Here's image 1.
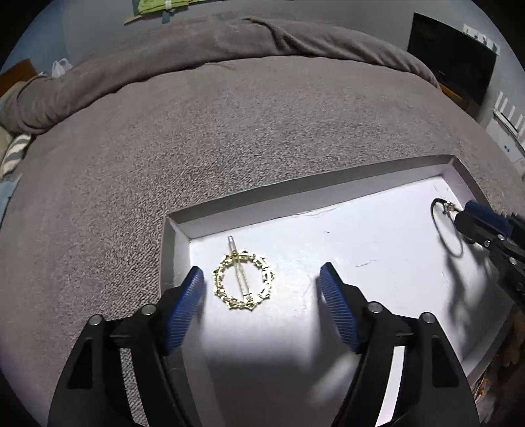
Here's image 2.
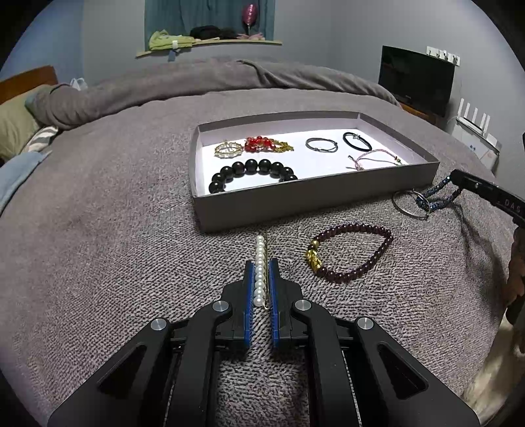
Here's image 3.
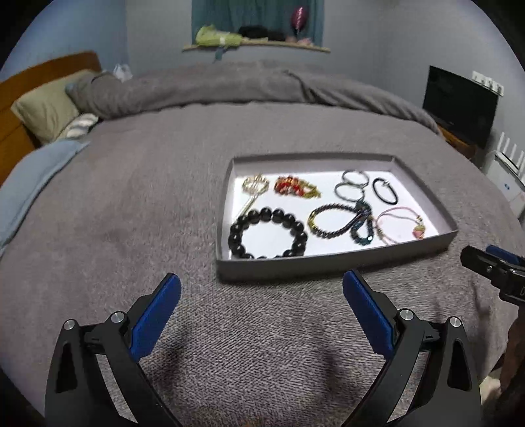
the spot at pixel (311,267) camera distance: 17 centimeters
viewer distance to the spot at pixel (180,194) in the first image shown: 17 centimeters
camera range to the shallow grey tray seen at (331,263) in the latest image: 17 centimeters
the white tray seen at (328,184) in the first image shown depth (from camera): 14 centimeters
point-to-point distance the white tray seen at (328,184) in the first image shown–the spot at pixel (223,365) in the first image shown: 14 centimeters
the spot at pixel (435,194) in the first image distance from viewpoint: 16 centimeters
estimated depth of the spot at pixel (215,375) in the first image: 10 centimeters
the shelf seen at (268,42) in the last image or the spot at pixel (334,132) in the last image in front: the spot at pixel (334,132) in the last image
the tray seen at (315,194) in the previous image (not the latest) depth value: 15 centimeters
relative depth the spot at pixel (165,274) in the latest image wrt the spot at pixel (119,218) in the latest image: -7 centimeters
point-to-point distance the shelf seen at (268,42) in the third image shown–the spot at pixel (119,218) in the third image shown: 230 centimeters
